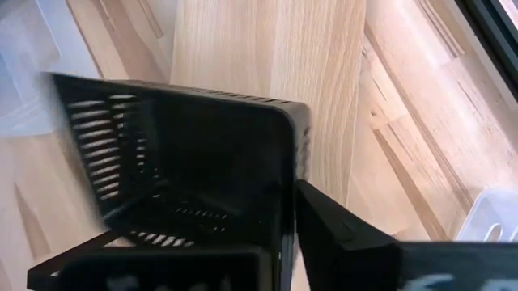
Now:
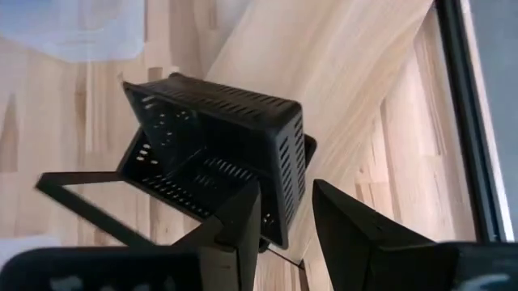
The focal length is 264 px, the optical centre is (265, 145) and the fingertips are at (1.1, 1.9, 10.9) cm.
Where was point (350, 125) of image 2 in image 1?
[338, 71]
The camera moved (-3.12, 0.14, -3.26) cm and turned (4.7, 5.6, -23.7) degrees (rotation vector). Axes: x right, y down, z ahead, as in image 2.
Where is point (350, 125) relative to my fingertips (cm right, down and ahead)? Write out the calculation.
In image 1: (338, 71)
Lens distortion: small
Without the rotation = (338, 71) rotated by (-4.7, -5.6, 23.7) degrees = (329, 124)
Parallax in x = 329 - 350 = -21 px
Pixels from centre = 329 - 265 = 64 px
Depth = (focal length * move right - pixels from centre * move ahead) / parallax = (264 * (-3.12) - 64 * (-3.26)) / (-21) = (-823.68 - (-208.64)) / (-21) = -615.04 / (-21) = 29.3 cm
Right of the camera = (x - centre x) * depth / focal length = (350 - 265) * 29.3 / 264 = 9.4 cm
Down from the camera = (y - centre y) * depth / focal length = (125 - 145) * 29.3 / 264 = -2.2 cm
Offset = (right, down, depth) - fingertips = (9.4, -2.2, 29.3) - (1.1, 1.9, 10.9) = (8.3, -4.1, 18.4) cm
Would the fingertips close on that exact spot? no
